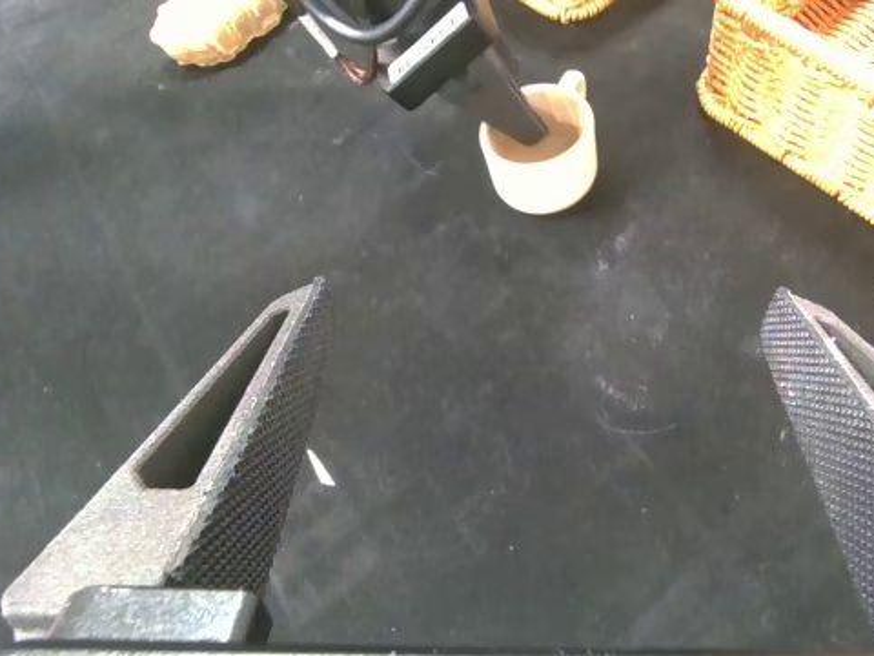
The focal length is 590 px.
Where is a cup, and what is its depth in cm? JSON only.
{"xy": [538, 174], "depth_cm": 28.2}
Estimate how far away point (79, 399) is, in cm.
31.7
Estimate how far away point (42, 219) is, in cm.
38.0
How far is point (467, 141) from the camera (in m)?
0.339
